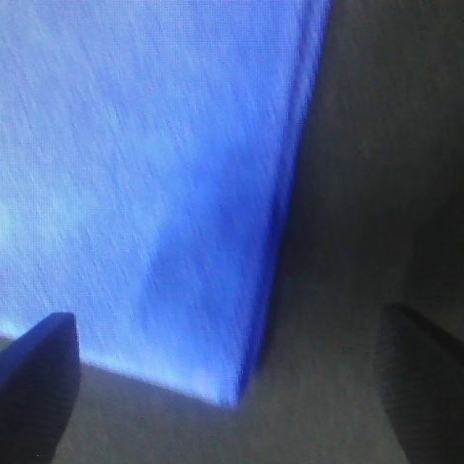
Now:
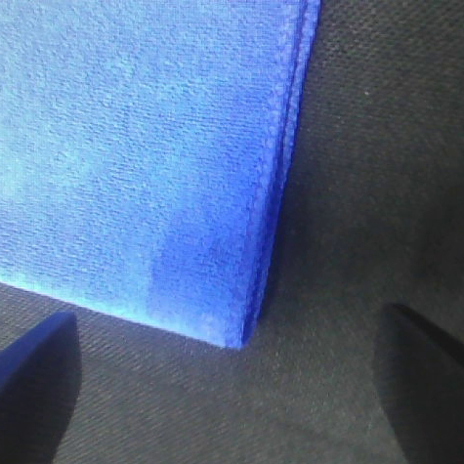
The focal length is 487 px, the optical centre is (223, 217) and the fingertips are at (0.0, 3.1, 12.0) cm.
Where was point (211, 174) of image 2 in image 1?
[201, 220]
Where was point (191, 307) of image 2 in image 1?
[185, 358]
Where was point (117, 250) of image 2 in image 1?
[107, 302]
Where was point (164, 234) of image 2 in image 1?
[155, 286]
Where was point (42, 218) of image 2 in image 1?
[29, 266]
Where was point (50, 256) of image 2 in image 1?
[38, 303]
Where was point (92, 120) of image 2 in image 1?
[79, 170]
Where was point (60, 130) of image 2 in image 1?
[46, 179]
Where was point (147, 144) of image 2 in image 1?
[136, 192]
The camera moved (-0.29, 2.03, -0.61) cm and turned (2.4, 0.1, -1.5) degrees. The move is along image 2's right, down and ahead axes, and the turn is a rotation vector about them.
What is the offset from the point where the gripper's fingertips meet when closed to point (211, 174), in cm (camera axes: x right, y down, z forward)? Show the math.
Match in image 1: (201, 220)
Lens distortion: small
Corrected for the turn = (201, 220) rotated by (-2.4, -0.1, 1.5) degrees = (200, 240)
Shift in y = 240 − 174 = 66 px
Pixels from centre = 240 − 217 = 23 px
Depth = (focal length × move down − pixels from centre × move ahead) / shift = (487 × 2.03 − 23 × (-0.61)) / 66 = (988.61 − (-14.03)) / 66 = 1002.64 / 66 = 15.2 cm
Right of the camera = (x − centre x) × depth / focal length = (211 − 223) × 15.2 / 487 = -0.4 cm
Down from the camera = (y − centre y) × depth / focal length = (174 − 217) × 15.2 / 487 = -1.3 cm
From the fingertips = (right, down, depth) − fingertips = (-0.4, -1.3, 15.2) − (0.0, 3.1, 12.0) = (-0.4, -4.4, 3.2) cm
If I closed now, would that point be between the fingertips? no
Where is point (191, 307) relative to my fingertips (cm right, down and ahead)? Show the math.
Match in image 1: (185, 358)
Lens distortion: small
Corrected for the turn = (185, 358) rotated by (-2.4, -0.1, 1.5) degrees = (180, 379)
Shift in y = 379 − 307 = 72 px
Pixels from centre = 379 − 217 = 162 px
Depth = (focal length × move down − pixels from centre × move ahead) / shift = (487 × 2.03 − 162 × (-0.61)) / 72 = (988.61 − (-98.82)) / 72 = 1087.43 / 72 = 15.1 cm
Right of the camera = (x − centre x) × depth / focal length = (191 − 223) × 15.1 / 487 = -1.0 cm
Down from the camera = (y − centre y) × depth / focal length = (307 − 217) × 15.1 / 487 = 2.8 cm
From the fingertips = (right, down, depth) − fingertips = (-1.0, 2.8, 15.1) − (0.0, 3.1, 12.0) = (-1.0, -0.3, 3.1) cm
If I closed now, would that point be between the fingertips? no
